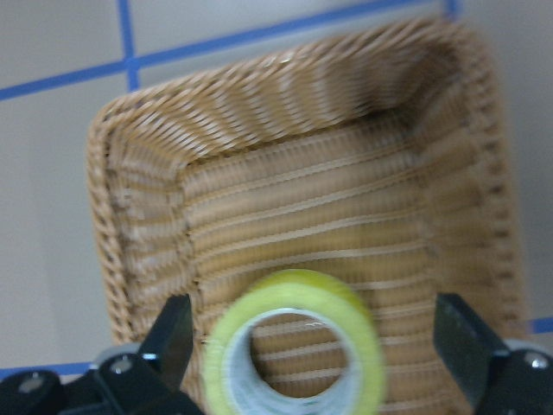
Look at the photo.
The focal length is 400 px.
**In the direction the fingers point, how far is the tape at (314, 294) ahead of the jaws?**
About 3.4 inches, forward only.

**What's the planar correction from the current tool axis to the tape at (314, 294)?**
Go 0.2 inches right and 1.3 inches down.

